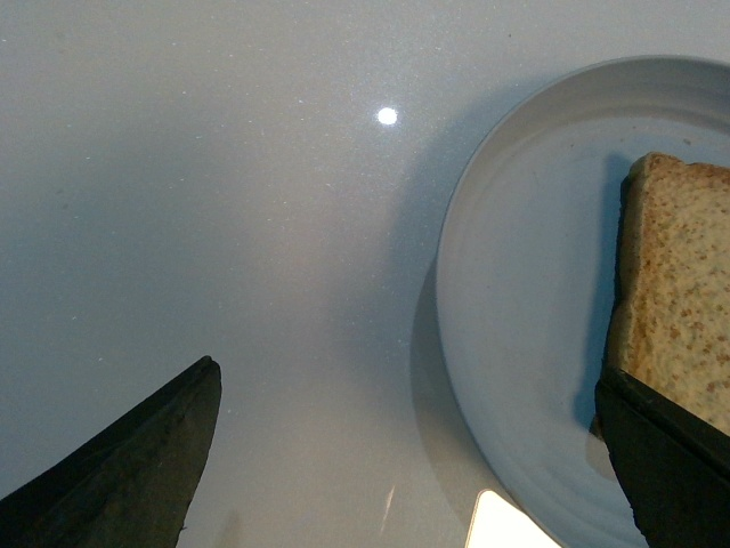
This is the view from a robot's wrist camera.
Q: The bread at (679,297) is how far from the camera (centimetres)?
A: Somewhere near 15.8 centimeters.
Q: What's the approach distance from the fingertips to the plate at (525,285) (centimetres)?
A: About 7.8 centimeters.
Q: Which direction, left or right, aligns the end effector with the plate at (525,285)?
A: Right, as far as I can tell.
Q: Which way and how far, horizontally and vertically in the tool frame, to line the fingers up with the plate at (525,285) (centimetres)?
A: It's 5.6 centimeters to the right and 2.3 centimeters down in the gripper's frame.
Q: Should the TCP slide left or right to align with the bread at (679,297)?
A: Right, no doubt.
